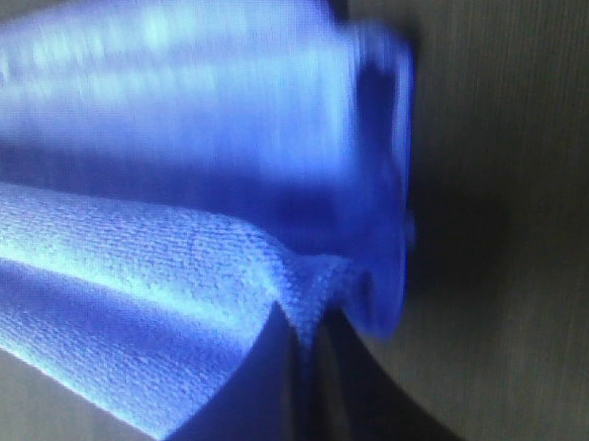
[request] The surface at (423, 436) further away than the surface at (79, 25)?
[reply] nope
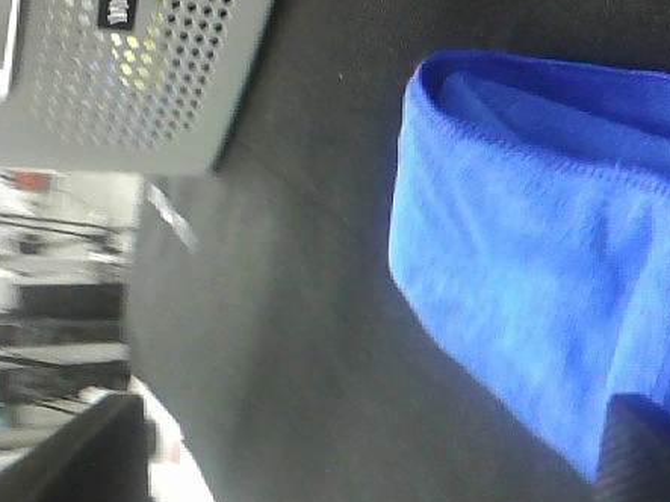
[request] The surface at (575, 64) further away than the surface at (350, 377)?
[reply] nope
